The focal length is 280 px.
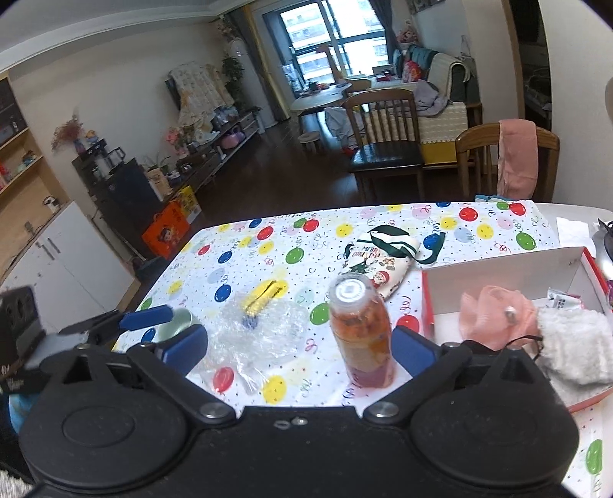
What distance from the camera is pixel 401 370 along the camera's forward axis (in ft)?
1.207

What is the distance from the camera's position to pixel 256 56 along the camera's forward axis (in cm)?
375.6

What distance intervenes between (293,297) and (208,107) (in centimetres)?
372.1

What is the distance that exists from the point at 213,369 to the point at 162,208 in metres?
2.387

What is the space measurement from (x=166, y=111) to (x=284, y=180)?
1778 mm

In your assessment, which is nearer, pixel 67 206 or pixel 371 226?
pixel 371 226

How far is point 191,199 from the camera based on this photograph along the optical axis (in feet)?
8.910

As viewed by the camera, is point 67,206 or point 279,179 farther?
point 279,179

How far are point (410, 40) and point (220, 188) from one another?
138.33 inches

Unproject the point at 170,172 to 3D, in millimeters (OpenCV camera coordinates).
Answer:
(-1460, -1003, 2885)

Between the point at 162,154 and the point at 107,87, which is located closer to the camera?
the point at 107,87

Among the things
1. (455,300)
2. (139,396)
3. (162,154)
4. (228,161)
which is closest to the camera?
(139,396)

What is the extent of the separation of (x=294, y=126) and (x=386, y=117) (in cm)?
274.6

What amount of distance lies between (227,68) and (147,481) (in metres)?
4.801

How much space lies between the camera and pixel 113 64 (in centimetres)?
202.6

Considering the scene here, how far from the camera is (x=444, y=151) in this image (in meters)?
1.643

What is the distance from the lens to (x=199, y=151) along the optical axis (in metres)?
3.055

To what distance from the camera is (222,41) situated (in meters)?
3.573

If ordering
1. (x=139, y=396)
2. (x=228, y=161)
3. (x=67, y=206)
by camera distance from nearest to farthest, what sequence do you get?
(x=139, y=396) < (x=67, y=206) < (x=228, y=161)

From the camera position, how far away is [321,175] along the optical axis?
100.34 inches

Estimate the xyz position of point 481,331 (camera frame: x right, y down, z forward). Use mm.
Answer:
(227, 88, 298)

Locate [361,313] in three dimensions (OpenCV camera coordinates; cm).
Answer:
(5.9, 5.0, 26.7)

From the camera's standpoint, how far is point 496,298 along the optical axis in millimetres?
302
